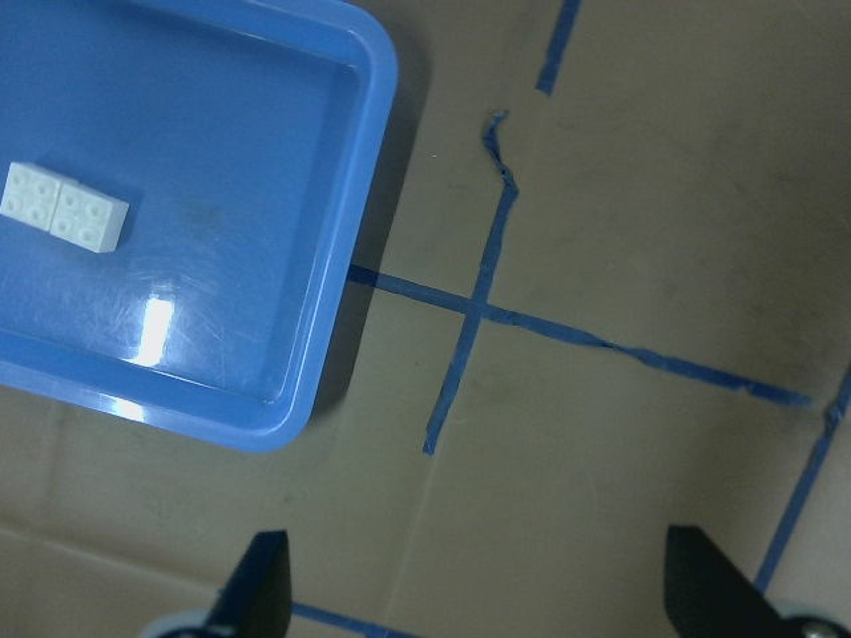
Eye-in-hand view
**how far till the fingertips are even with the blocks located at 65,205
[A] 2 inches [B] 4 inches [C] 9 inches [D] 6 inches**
[C] 9 inches

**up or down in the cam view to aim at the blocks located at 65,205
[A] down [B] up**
[B] up

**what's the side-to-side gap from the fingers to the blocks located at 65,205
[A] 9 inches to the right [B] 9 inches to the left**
[B] 9 inches to the left

